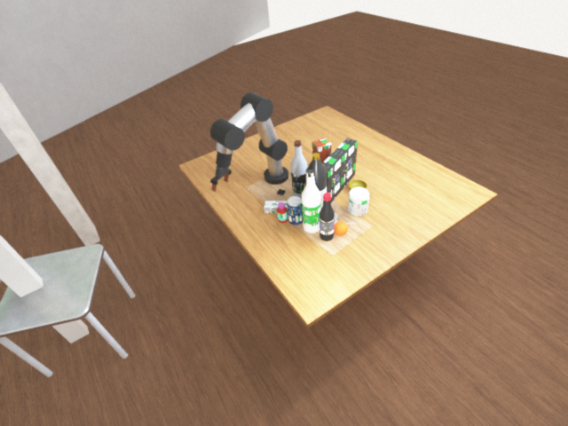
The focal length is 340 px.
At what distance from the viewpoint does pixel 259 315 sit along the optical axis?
1.898 m

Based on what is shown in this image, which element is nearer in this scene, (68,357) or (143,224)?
(68,357)

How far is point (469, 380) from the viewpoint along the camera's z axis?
1.568 meters

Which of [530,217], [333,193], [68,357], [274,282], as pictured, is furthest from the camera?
[530,217]

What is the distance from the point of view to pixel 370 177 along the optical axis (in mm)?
1719

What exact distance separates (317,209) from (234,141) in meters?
0.434

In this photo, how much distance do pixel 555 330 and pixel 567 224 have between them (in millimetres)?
866

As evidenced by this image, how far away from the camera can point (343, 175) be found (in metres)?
1.610

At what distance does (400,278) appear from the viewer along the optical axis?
2.005 metres

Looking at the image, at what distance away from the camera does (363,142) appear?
6.448 ft

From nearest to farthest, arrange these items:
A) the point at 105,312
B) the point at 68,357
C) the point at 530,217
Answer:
the point at 68,357
the point at 105,312
the point at 530,217

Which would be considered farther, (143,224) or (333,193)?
(143,224)

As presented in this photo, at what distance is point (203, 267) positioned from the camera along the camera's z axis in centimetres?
218.1

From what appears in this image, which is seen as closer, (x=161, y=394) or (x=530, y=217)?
(x=161, y=394)

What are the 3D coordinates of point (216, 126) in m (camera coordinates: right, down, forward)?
(-0.269, -0.347, 1.352)

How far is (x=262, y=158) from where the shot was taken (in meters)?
1.925

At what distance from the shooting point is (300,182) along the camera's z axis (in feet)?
5.105

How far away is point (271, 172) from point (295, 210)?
358 mm

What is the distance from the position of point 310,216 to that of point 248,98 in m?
0.571

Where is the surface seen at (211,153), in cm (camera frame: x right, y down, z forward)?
(-43.0, -35.1, 200.2)

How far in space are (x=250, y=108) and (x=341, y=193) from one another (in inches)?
23.26

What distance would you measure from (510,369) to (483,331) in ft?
0.651

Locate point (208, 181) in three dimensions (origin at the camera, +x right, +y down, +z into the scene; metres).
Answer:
(-0.407, -0.169, 1.804)
